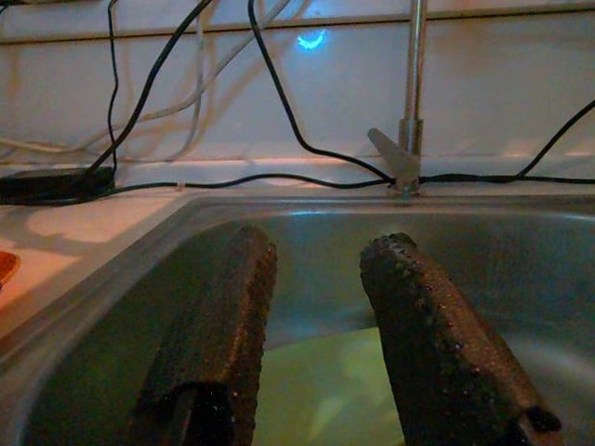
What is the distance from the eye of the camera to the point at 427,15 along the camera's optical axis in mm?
422

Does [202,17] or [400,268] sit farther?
[202,17]

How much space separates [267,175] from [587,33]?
415 mm

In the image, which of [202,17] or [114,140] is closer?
[202,17]

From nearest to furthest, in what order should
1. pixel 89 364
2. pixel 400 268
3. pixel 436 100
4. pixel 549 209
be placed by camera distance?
pixel 400 268, pixel 89 364, pixel 549 209, pixel 436 100

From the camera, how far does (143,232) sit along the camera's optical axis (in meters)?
0.37

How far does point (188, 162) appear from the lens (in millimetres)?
521

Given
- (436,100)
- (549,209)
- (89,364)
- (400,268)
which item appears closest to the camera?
(400,268)

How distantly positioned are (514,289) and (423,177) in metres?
0.17

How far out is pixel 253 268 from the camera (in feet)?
0.26

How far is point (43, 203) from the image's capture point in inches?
18.69

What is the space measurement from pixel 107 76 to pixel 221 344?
0.53 m

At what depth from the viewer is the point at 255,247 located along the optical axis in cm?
9.1

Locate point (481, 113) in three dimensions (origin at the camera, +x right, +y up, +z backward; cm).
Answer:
(23.1, 13.1, -46.9)

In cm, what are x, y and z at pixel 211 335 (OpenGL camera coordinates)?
(-1.4, -2.0, -6.2)

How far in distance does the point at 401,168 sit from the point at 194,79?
0.28m

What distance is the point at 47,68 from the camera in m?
0.49

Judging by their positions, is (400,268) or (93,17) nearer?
(400,268)

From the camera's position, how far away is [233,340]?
0.06 m

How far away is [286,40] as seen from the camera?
1.493 ft

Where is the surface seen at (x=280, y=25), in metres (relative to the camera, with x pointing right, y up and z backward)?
(-0.022, 0.230, -0.445)

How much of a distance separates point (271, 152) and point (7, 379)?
389mm

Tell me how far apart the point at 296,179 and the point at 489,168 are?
25.3 cm
